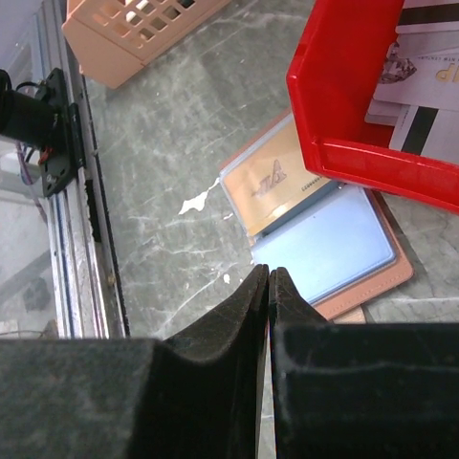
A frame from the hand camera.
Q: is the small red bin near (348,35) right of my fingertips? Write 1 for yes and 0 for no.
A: 1
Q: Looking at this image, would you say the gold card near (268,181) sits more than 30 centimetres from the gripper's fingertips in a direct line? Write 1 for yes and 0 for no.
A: 0
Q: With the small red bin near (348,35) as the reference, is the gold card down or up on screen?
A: down
